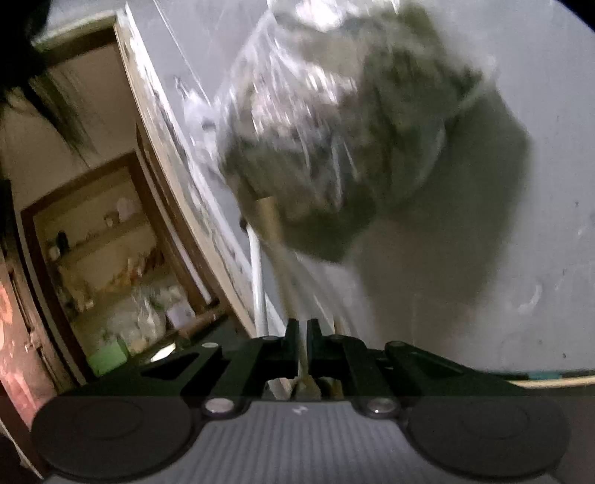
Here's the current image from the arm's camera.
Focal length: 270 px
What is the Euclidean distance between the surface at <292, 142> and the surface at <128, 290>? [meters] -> 1.630 m
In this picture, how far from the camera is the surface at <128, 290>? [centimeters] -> 140.7 cm
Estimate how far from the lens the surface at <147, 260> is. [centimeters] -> 148.8 cm
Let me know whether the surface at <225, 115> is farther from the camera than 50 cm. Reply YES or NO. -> NO
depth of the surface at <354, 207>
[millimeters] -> 204 mm
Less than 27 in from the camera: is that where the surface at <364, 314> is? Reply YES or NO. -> YES
